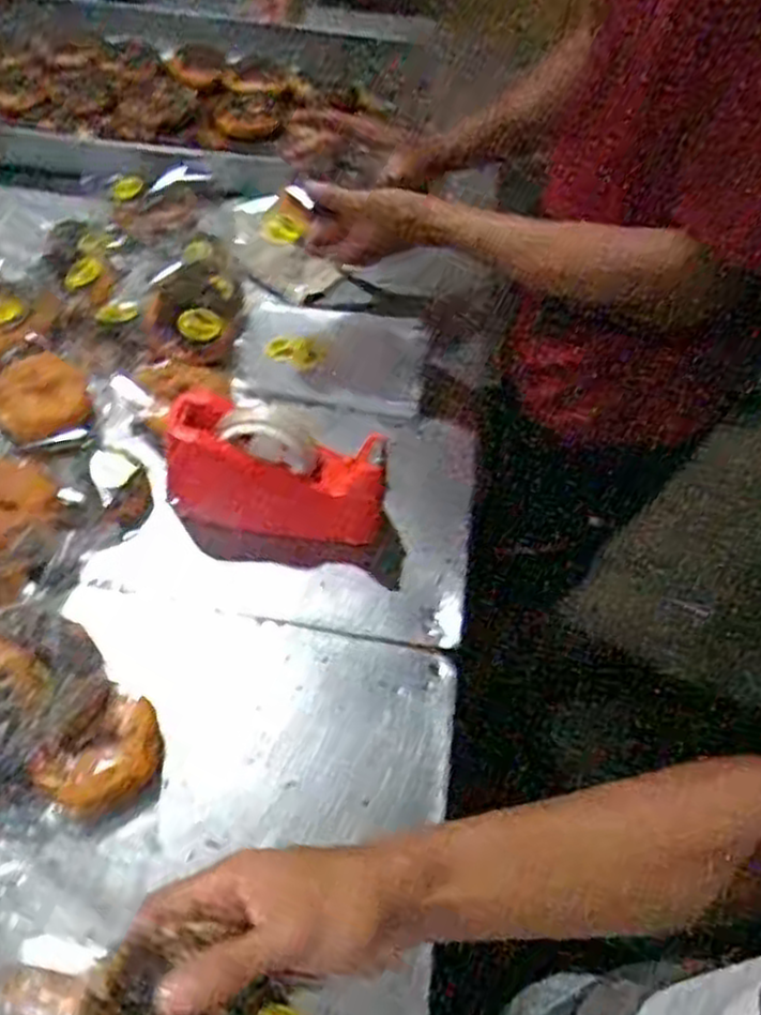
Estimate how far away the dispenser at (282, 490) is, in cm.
77.3
